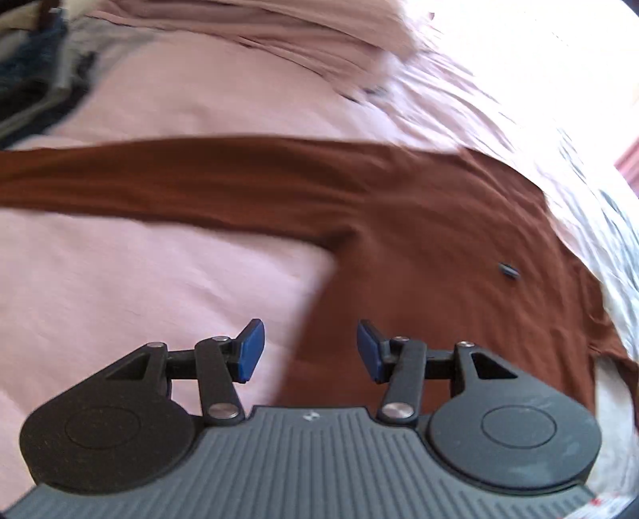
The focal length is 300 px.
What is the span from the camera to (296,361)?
19.1 cm

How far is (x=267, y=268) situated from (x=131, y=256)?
0.112 meters

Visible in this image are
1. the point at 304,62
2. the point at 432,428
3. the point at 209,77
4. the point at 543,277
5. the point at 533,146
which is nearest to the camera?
the point at 432,428

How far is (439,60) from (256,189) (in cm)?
64.7

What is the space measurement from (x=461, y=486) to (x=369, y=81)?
475 mm

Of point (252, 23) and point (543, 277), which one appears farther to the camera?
point (252, 23)

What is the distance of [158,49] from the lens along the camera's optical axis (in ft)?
1.198

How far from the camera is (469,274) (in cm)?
26.0

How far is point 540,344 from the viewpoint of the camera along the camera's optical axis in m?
0.239

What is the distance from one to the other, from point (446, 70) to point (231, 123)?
0.564 meters

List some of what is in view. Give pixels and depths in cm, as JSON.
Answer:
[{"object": "pink sheet", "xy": [139, 279], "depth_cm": 19.7}, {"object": "rust-brown shirt", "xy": [459, 239], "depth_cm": 27.7}]

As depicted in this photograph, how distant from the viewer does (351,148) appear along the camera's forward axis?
306mm

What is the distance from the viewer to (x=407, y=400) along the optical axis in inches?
2.50

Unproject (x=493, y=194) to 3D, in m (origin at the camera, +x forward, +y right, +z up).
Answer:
(0.320, 0.229, 0.075)

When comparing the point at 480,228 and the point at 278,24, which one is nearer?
the point at 480,228

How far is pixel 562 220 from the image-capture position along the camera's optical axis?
369mm

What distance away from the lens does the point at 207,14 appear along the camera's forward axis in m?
0.385

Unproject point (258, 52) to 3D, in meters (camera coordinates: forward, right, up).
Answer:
(0.404, -0.088, 0.333)
